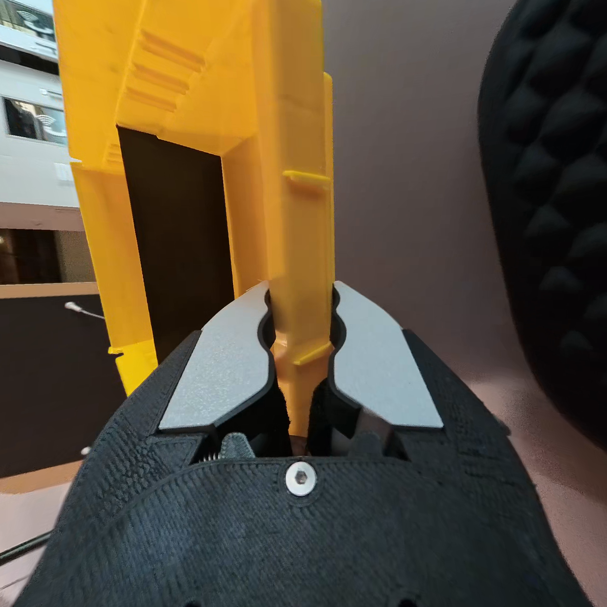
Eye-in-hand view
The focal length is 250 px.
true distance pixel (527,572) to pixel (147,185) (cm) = 25
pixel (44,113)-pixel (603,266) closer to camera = pixel (603,266)
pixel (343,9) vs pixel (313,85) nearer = pixel (313,85)
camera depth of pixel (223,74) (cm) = 13
